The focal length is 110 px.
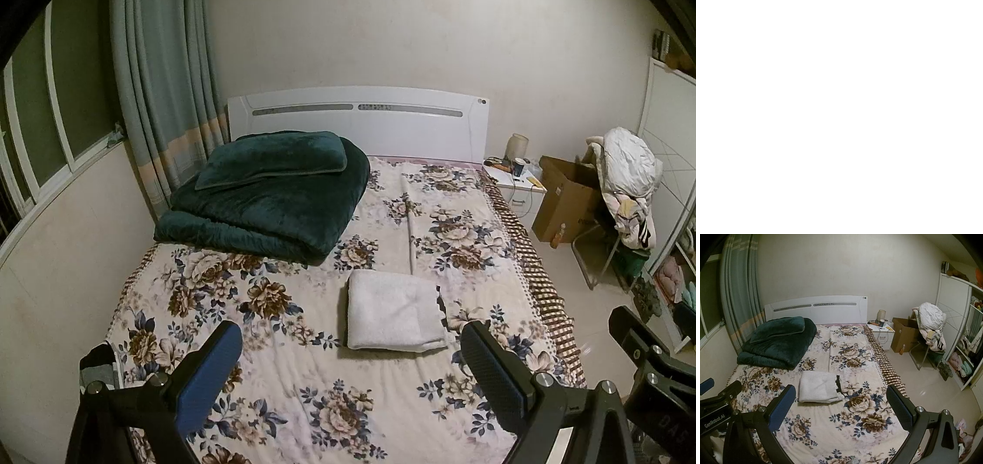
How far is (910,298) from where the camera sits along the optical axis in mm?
1652

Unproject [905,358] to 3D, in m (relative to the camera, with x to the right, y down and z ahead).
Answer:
(1.255, 0.075, 1.876)

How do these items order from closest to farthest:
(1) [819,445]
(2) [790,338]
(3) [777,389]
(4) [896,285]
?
(1) [819,445] → (3) [777,389] → (2) [790,338] → (4) [896,285]

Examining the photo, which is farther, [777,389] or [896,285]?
[896,285]

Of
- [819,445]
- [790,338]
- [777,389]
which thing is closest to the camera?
[819,445]

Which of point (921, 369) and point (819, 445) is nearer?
point (819, 445)

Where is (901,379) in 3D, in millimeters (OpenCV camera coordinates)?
(948, 399, 1484)

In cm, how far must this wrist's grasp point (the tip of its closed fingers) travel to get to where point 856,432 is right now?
59.0

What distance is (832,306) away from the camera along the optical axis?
1.660 metres

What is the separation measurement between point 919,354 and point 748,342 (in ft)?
9.769

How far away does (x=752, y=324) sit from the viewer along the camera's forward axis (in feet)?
4.272

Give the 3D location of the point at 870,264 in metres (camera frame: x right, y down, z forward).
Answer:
(0.480, -1.449, 1.275)

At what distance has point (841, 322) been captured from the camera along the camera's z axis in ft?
5.920

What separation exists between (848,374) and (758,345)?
988mm

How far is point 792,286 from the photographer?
4.581ft

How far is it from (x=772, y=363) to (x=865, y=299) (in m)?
1.648

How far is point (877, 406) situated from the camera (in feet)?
2.161

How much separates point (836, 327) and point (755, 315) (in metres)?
1.422

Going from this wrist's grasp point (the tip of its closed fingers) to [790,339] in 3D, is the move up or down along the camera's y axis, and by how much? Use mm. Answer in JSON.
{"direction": "up", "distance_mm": 194}

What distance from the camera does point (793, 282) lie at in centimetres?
135.8

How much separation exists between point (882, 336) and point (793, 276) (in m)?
1.776

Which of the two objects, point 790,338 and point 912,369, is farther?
point 912,369

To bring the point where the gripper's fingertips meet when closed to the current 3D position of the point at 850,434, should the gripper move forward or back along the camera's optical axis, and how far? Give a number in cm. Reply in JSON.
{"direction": "forward", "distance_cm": 38.9}

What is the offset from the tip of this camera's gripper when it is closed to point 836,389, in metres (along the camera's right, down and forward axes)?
(-0.035, 0.189, 0.559)

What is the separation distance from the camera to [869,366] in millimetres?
975

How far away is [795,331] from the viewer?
110.2 cm

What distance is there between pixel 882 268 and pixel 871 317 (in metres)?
0.956
